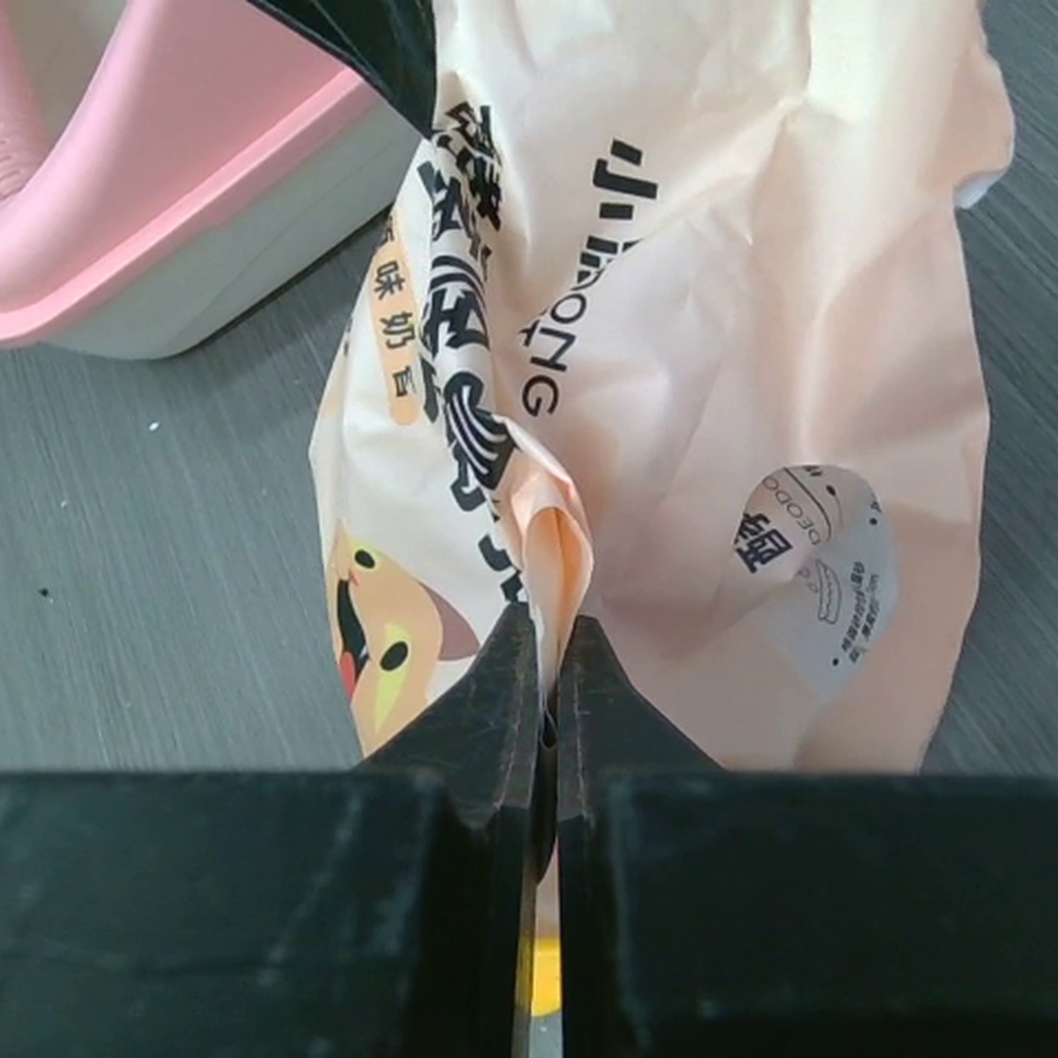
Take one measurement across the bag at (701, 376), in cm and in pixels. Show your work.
Actual span ≈ 13.0 cm
Opposite edges: (335, 361), (980, 389)
Span in pixels = √((980 - 335)² + (389 - 361)²) = 646 px
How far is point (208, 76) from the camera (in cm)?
30.3
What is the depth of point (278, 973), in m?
0.03
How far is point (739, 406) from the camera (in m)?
0.15
